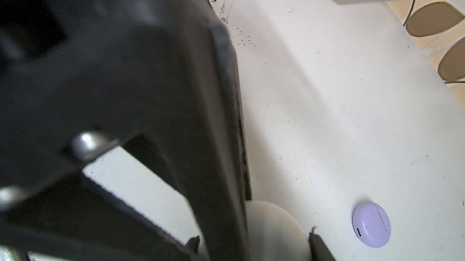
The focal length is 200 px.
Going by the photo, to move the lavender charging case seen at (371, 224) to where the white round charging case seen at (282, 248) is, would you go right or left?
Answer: left
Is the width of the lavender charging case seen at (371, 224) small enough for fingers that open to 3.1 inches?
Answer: Yes.
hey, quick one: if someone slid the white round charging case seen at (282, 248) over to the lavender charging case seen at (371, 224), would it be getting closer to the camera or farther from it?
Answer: farther
